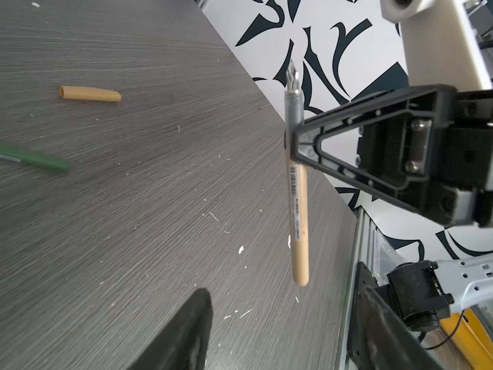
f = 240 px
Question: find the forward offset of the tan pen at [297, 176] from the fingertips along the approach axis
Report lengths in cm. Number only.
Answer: 5.5

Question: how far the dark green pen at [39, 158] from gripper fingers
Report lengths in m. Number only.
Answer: 0.251

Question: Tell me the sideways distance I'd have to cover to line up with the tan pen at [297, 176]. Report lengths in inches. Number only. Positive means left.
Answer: -0.4

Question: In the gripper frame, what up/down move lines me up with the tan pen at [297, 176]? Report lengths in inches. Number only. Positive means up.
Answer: 0.9

